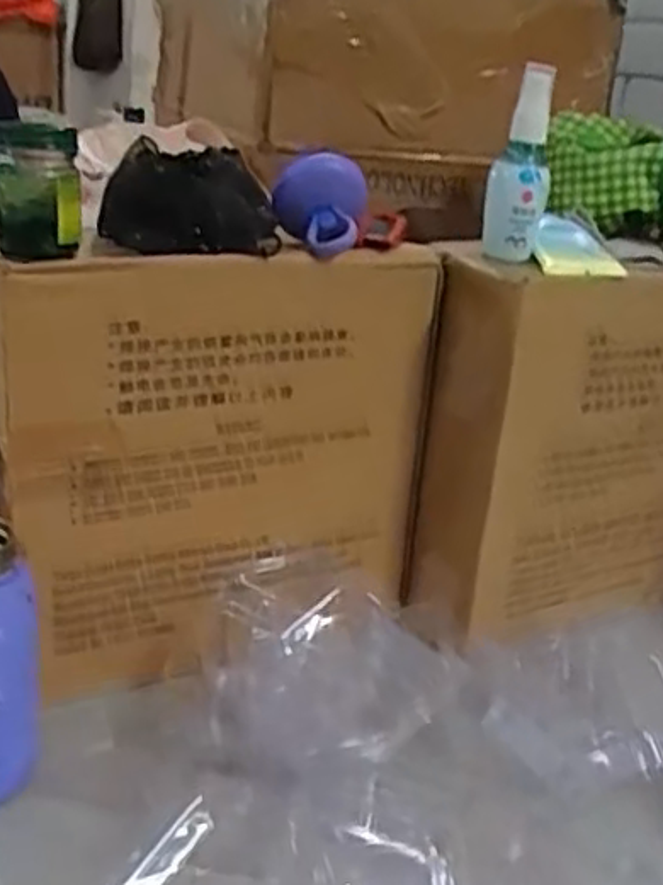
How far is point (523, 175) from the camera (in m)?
0.639
